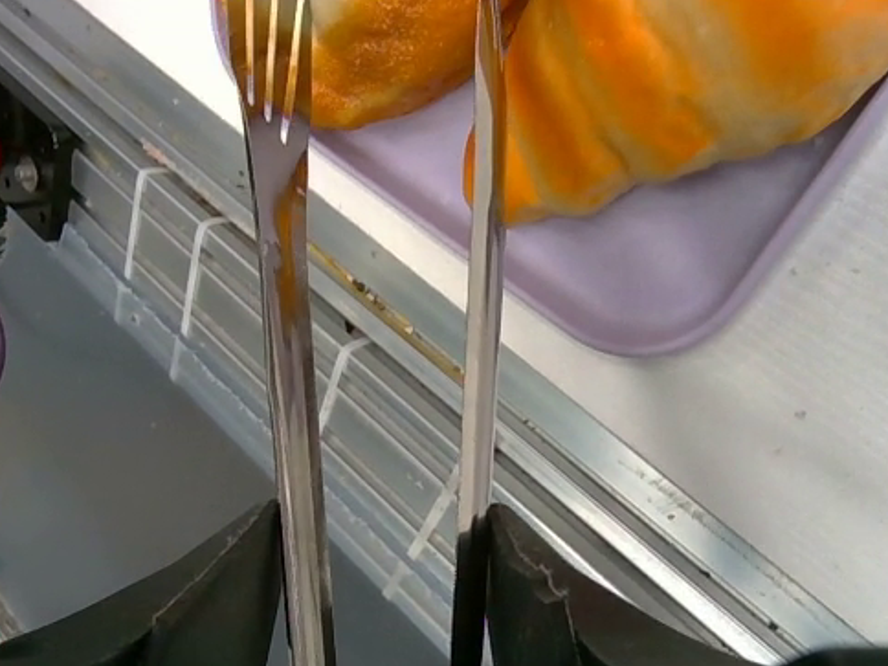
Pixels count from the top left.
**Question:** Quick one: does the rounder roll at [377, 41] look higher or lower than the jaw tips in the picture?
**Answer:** higher

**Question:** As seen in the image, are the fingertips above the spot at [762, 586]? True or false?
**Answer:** true

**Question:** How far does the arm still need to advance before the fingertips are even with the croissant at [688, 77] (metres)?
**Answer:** 0.067 metres

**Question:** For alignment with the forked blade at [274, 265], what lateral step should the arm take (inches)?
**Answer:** left by 0.8 inches

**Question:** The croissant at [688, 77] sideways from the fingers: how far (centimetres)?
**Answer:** right by 6.2 centimetres

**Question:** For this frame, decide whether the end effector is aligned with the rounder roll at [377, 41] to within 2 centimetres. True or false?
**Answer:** false

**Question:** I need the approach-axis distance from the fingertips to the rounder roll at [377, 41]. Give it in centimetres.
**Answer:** 11.0 centimetres

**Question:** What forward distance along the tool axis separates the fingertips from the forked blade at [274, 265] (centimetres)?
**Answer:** 2.6 centimetres

